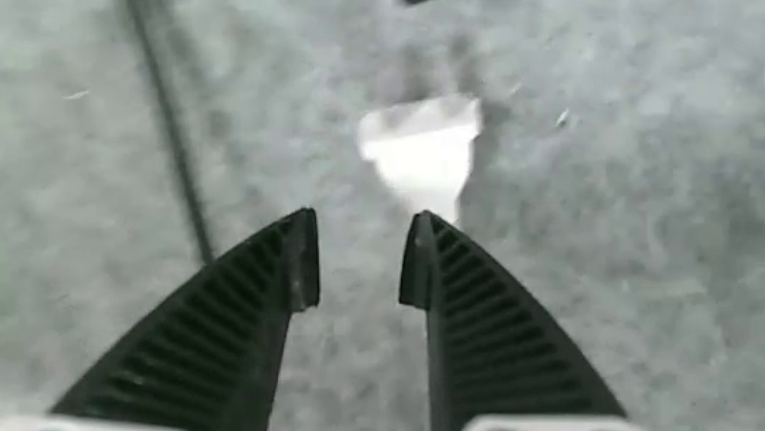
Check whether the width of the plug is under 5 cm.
Yes
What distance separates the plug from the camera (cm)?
14.5 cm
